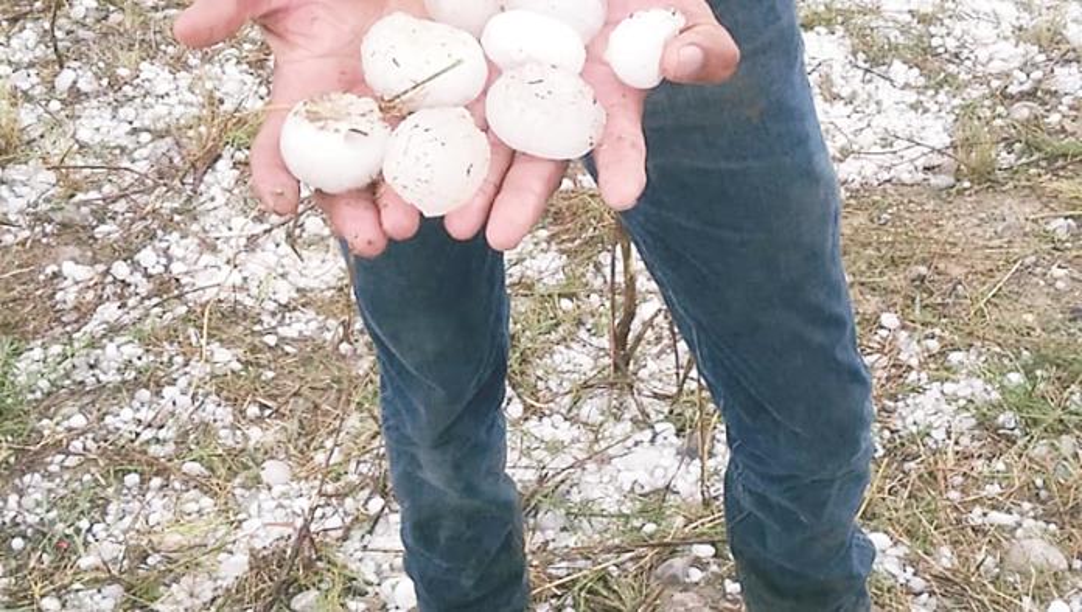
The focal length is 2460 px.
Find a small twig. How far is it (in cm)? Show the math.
Location: (425, 83)
Opposite edges: (387, 103), (460, 61)
Span in the image = √((460 − 387)² + (103 − 61)²) = 84 px
Actual span ≈ 3.8 cm
Distance from the camera = focal length × actual span ÷ span in the image = 2460 × 3.8 ÷ 84 = 111.3 cm
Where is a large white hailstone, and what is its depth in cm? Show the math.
Location: (423, 62)
Opposite edges: (361, 47), (487, 78)
Span in the image = √((487 − 361)² + (78 − 47)²) = 130 px
Actual span ≈ 5.9 cm
Distance from the camera = focal length × actual span ÷ span in the image = 2460 × 5.9 ÷ 130 = 111.6 cm
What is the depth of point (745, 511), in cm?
120.4
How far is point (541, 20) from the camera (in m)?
1.12
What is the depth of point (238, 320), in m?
1.61
